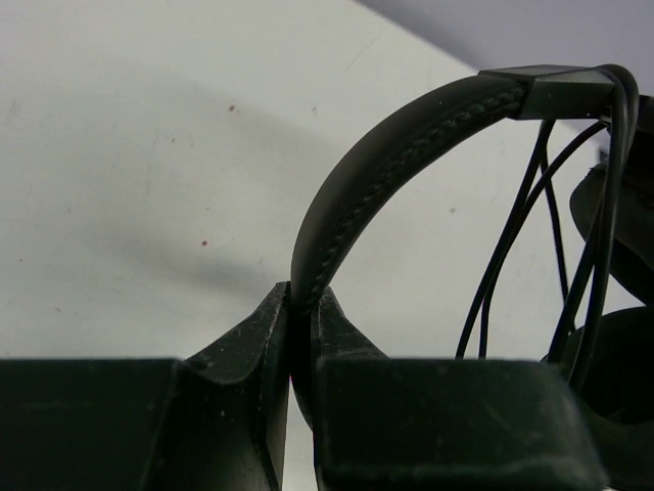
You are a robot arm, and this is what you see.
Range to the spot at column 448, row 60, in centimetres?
53.8 centimetres

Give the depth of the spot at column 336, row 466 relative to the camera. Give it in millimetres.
29 millimetres

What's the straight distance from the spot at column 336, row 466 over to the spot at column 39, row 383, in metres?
0.026 metres

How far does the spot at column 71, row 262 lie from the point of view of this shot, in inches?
12.8 inches

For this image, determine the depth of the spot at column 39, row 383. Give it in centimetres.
3.3 centimetres

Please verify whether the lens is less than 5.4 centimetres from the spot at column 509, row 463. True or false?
True

